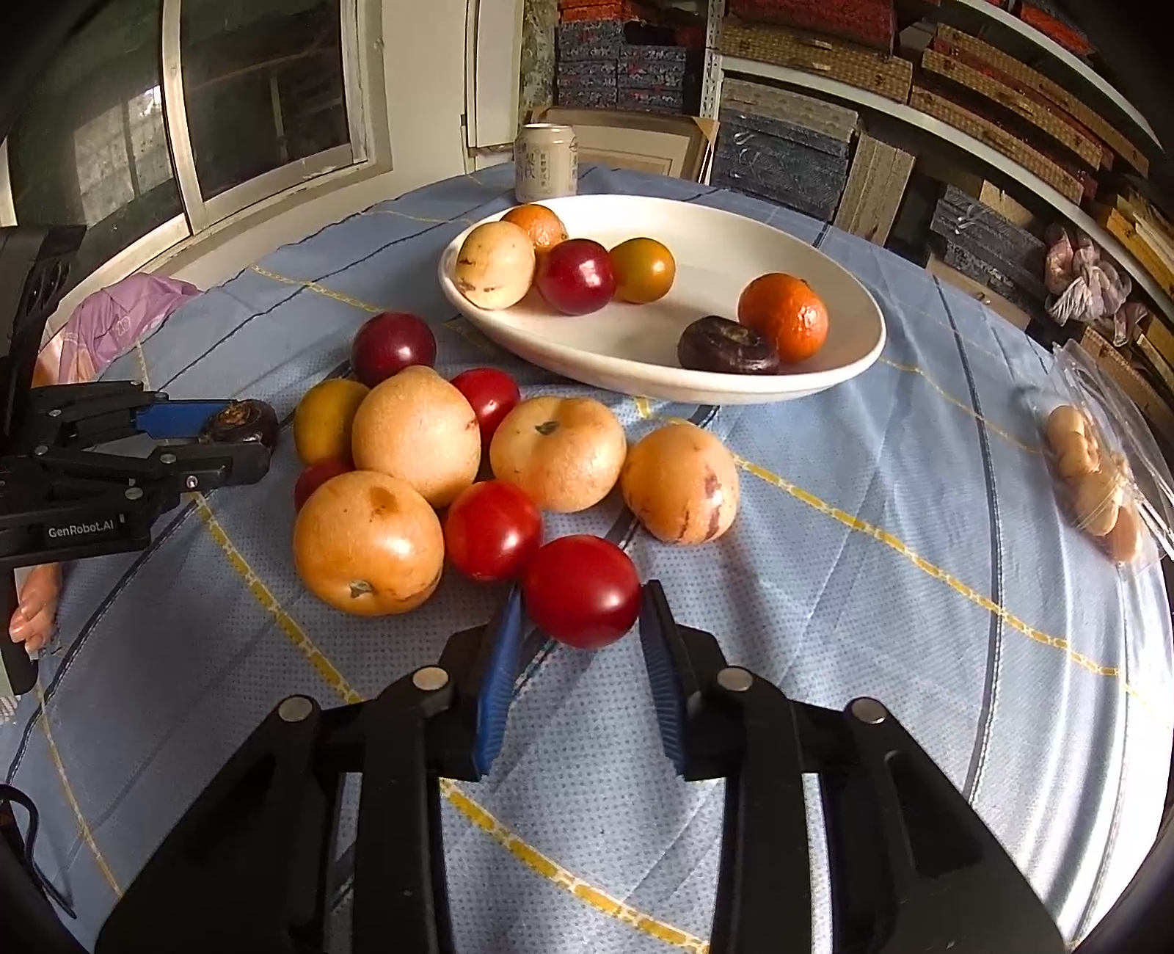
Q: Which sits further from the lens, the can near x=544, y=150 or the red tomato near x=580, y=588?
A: It would be the can.
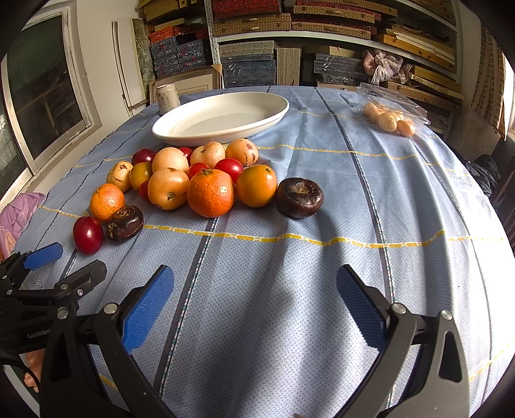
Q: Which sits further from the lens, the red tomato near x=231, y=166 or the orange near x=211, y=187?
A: It would be the red tomato.
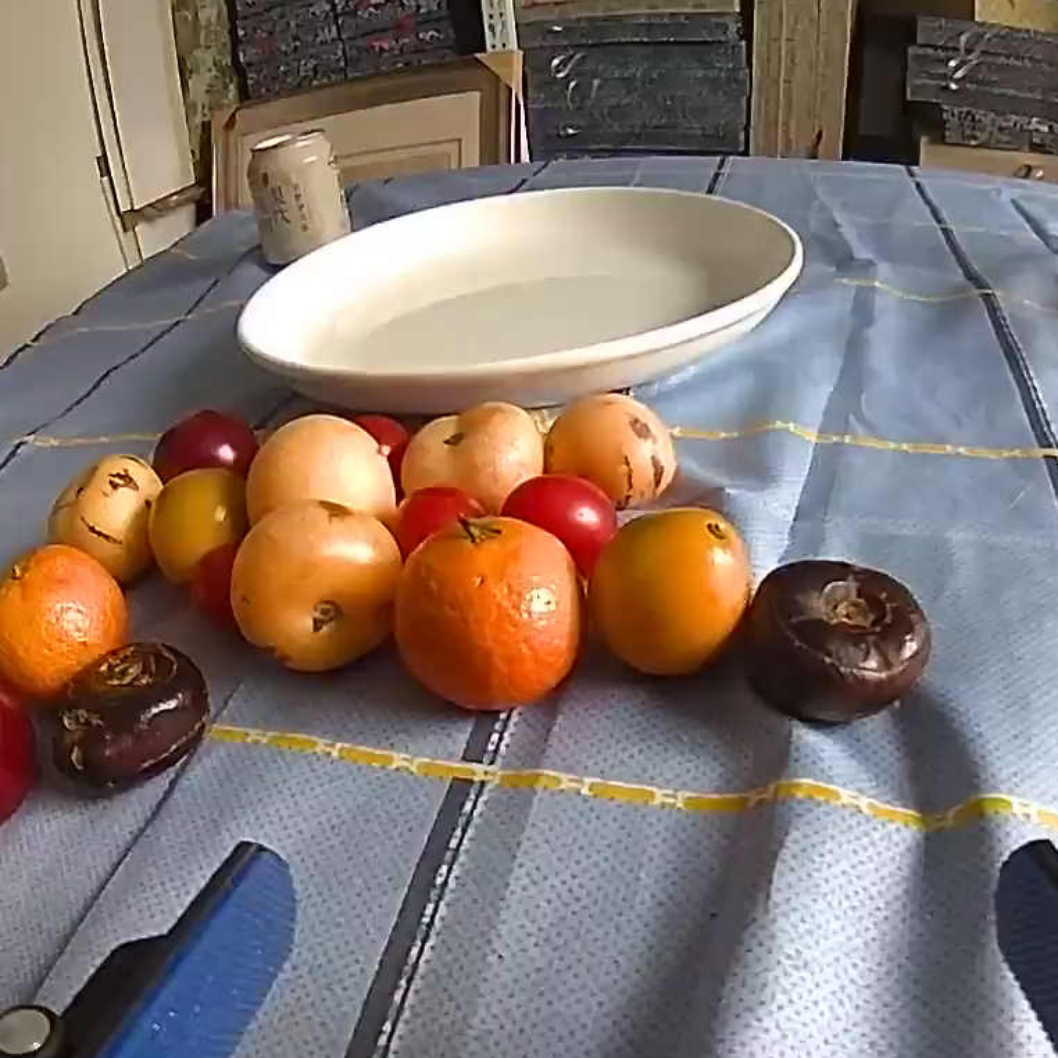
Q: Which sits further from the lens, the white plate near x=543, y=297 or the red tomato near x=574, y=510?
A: It would be the white plate.
